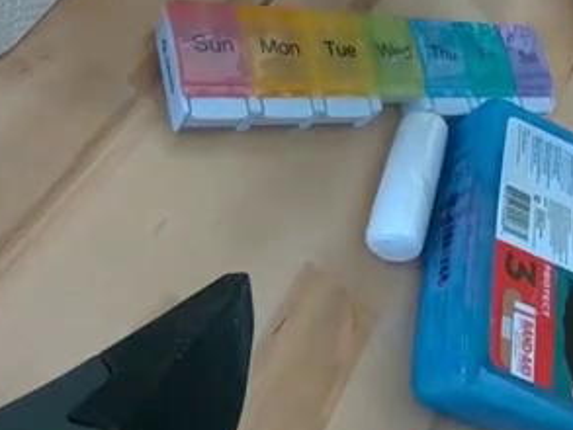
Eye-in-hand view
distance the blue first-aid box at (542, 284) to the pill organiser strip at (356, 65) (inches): 5.4
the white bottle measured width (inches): 1.1
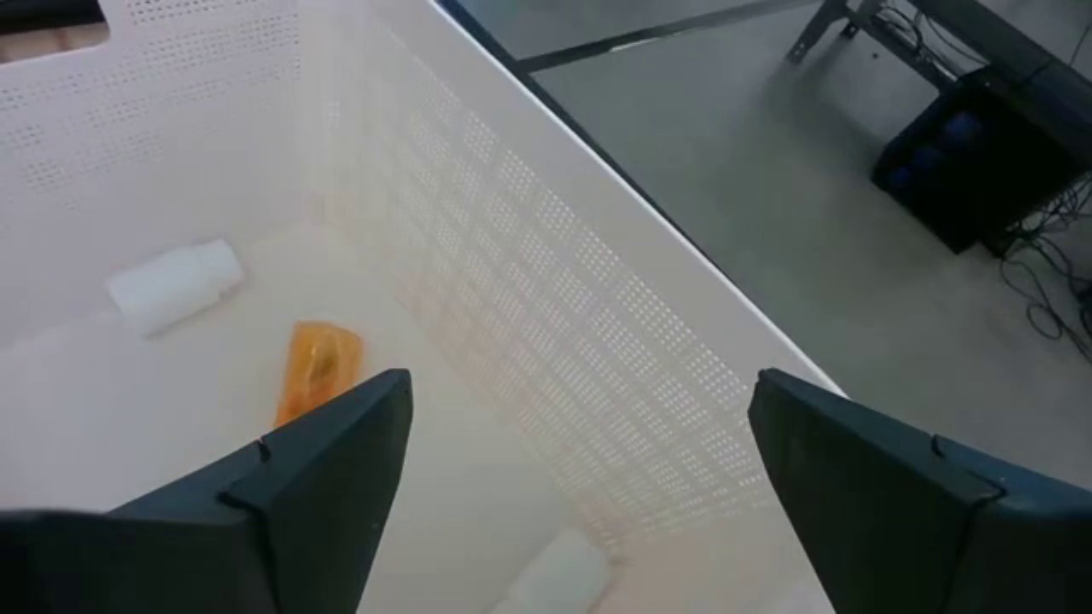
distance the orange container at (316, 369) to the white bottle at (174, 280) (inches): 4.0
